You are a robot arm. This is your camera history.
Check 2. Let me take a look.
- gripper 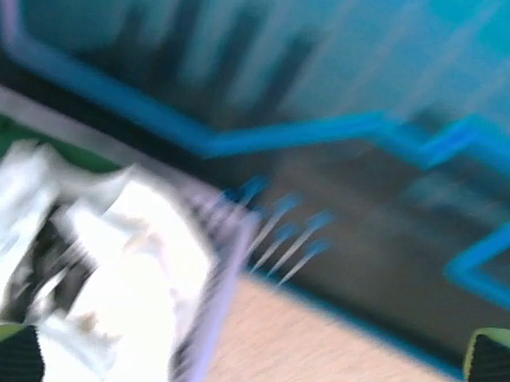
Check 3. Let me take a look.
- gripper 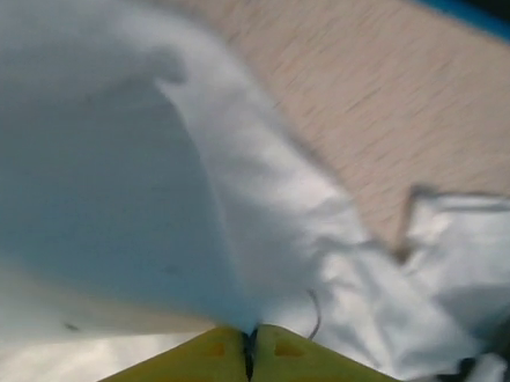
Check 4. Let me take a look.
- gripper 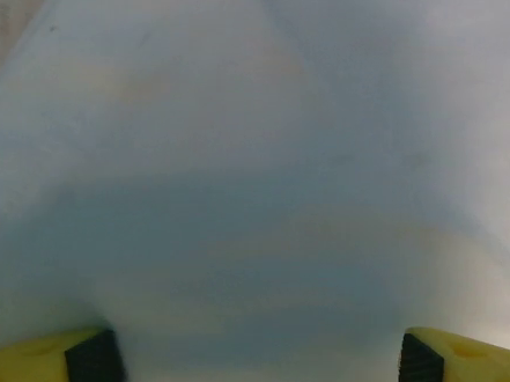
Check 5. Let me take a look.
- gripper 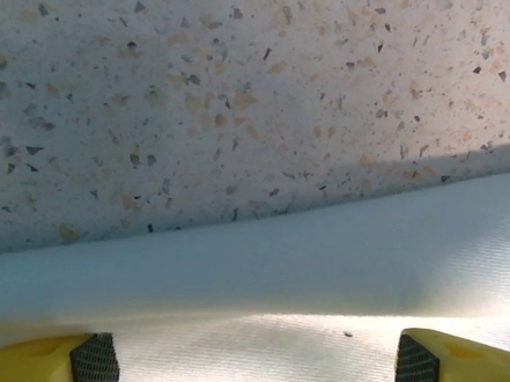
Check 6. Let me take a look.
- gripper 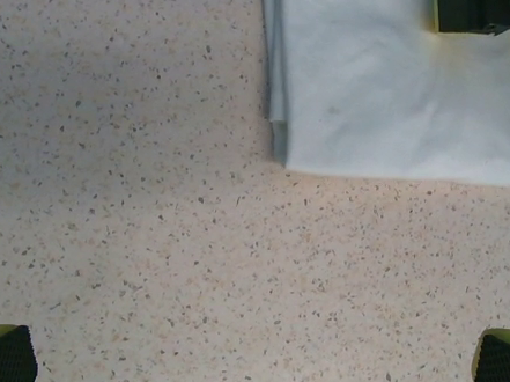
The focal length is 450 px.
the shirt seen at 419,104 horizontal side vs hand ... right
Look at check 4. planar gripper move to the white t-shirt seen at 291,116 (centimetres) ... right 0.8, up 4.2
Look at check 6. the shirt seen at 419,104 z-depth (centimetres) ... 34.3
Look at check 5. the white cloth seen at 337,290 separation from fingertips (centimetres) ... 2.3
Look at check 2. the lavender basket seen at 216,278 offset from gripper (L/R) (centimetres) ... left 3.3
